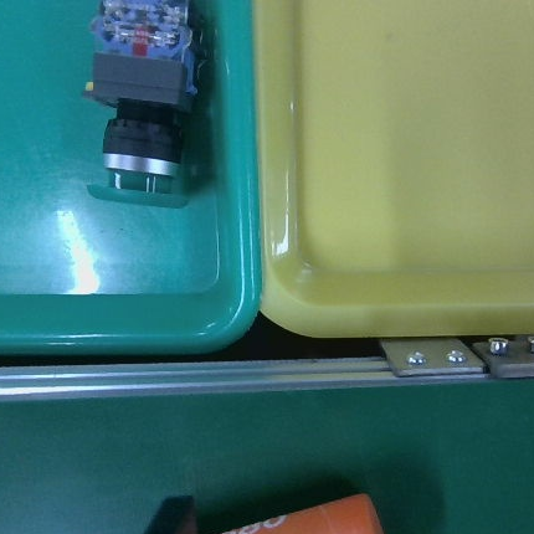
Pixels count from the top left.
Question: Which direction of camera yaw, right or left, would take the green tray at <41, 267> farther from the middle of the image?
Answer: right

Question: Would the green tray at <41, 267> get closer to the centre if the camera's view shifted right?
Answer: no

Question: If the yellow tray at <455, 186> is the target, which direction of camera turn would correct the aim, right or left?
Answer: right

